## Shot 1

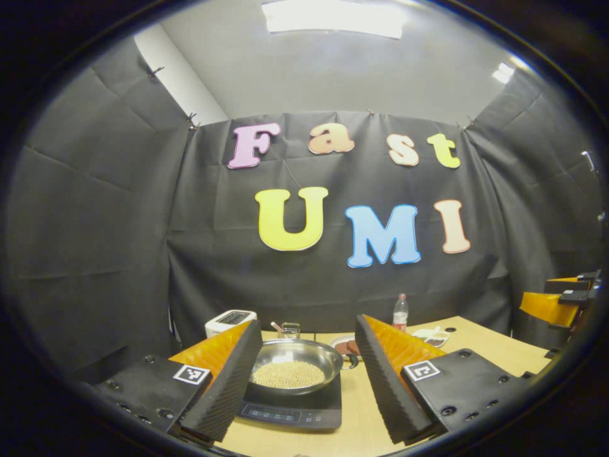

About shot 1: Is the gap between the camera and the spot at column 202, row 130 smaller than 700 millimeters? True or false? false
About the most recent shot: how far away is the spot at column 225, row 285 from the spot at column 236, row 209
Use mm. 441 millimeters
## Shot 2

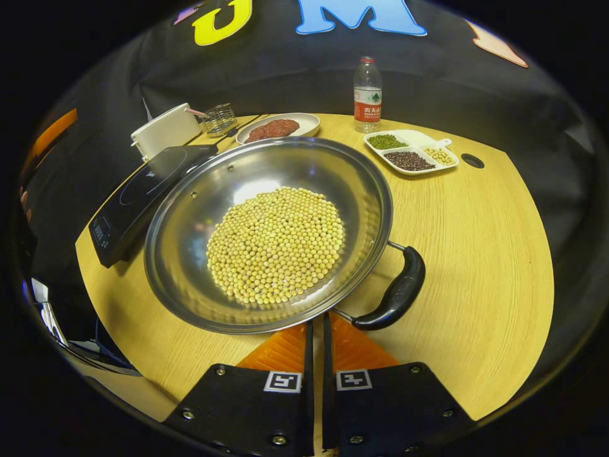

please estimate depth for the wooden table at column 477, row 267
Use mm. 171 millimeters
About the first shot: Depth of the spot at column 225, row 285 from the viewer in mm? 920 millimeters
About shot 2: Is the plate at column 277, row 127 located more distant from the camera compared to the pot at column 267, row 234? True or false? true
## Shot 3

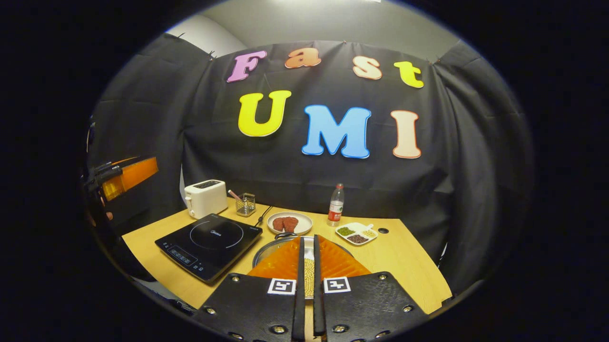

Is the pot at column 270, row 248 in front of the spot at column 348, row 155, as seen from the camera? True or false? true
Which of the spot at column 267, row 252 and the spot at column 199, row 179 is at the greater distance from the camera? the spot at column 199, row 179
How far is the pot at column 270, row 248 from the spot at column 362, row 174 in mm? 587 millimeters
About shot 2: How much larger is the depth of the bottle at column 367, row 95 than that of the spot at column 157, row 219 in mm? 123 millimeters
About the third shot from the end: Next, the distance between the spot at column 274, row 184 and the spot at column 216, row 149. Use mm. 493 millimeters
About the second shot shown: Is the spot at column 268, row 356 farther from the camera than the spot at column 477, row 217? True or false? false
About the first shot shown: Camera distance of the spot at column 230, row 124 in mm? 1131 millimeters
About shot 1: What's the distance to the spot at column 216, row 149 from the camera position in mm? 1081 millimeters
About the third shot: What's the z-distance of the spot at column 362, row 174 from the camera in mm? 748 millimeters
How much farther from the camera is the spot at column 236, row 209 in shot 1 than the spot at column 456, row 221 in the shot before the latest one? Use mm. 773 millimeters
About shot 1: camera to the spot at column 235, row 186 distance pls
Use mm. 1017 millimeters
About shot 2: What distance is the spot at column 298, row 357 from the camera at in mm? 85 millimeters
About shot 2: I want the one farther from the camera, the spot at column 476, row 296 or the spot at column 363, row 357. the spot at column 476, row 296
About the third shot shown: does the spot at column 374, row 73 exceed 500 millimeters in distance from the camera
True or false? true
